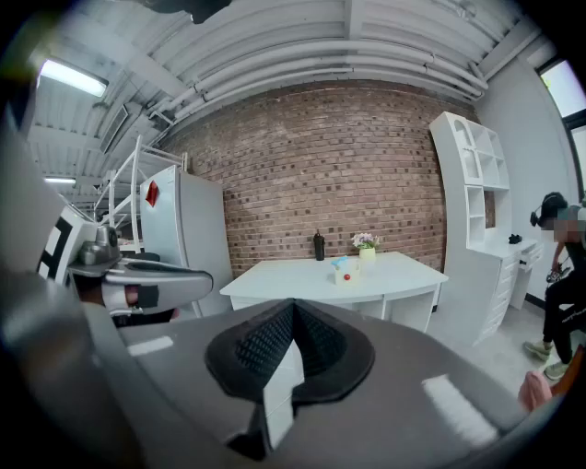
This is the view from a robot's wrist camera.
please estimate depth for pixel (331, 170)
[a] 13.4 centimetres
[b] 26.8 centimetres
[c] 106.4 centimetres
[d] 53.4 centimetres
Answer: c
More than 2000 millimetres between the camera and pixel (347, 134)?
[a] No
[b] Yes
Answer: a
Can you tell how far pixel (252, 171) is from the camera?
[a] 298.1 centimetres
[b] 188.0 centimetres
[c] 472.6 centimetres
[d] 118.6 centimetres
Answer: d
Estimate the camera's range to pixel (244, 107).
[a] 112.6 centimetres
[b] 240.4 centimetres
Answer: a
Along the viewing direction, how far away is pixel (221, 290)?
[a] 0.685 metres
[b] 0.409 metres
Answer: a
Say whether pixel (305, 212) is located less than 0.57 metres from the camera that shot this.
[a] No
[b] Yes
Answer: a
